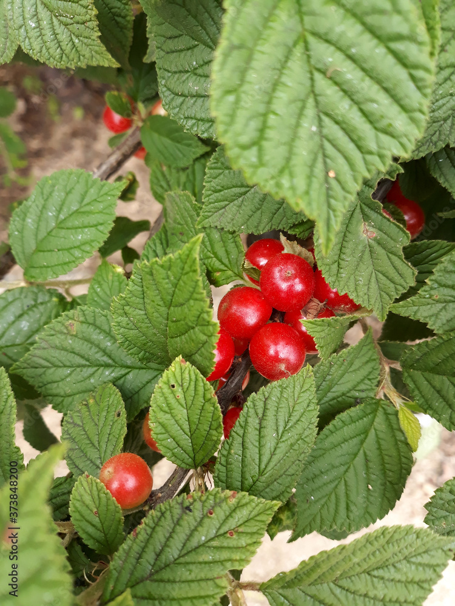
The width of the red cherry at (287, 282) is 0.01 metres.
